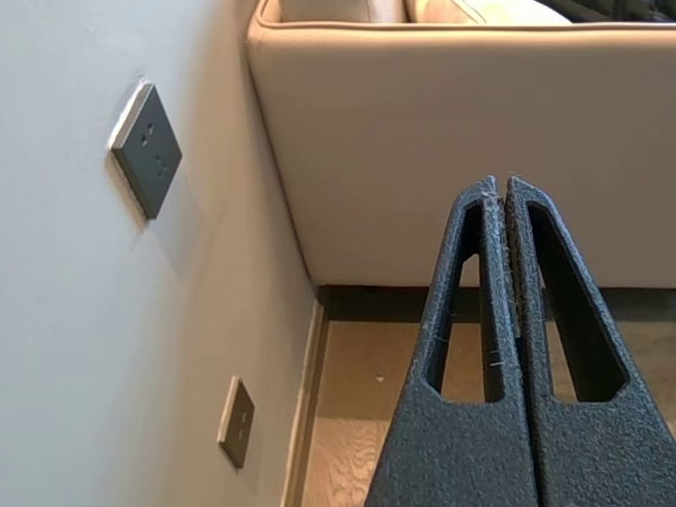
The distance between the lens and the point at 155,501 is 61.4 cm.
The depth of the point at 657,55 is 74.9 cm.
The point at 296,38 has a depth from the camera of 81.5 cm.
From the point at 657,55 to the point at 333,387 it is 80.5 cm.
